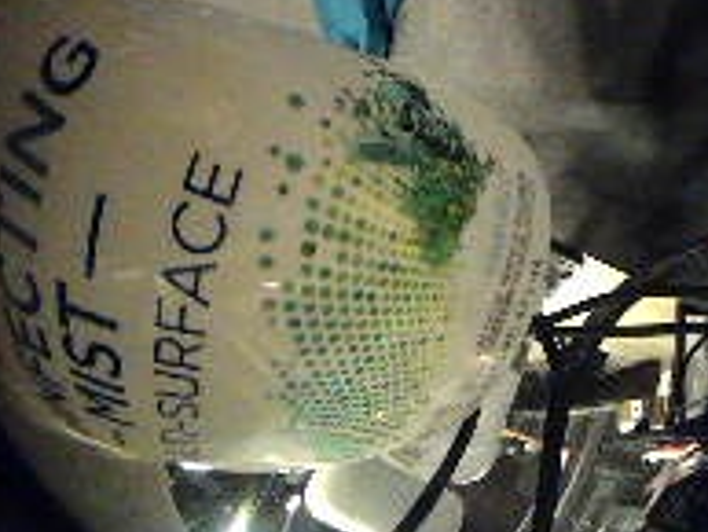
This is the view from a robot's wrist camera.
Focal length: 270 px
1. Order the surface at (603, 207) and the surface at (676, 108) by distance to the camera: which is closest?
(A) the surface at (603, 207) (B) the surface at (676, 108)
(B)
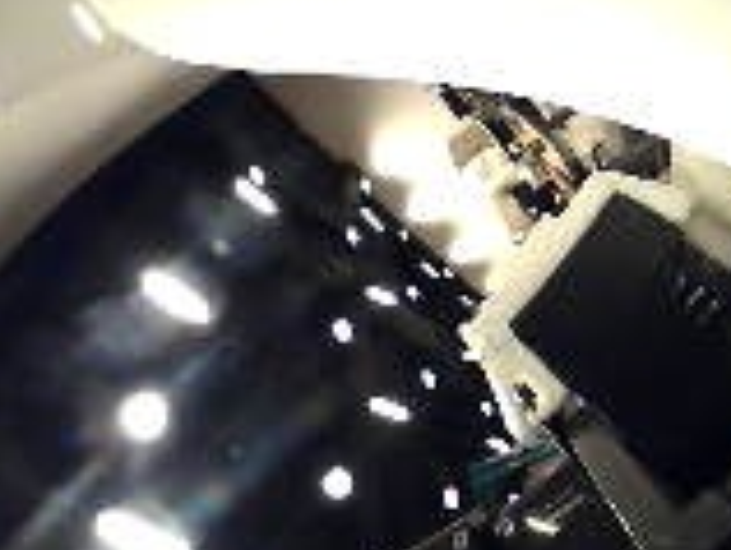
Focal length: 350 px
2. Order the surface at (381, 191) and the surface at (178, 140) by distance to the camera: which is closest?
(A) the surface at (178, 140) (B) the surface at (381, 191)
(A)
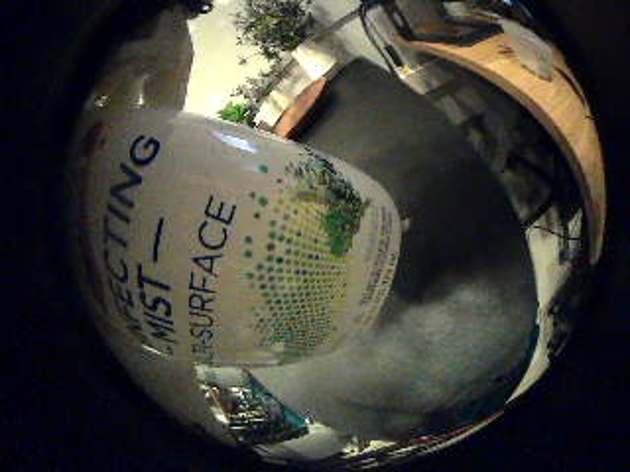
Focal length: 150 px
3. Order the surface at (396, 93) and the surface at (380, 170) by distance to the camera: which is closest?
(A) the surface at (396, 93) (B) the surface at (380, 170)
(B)
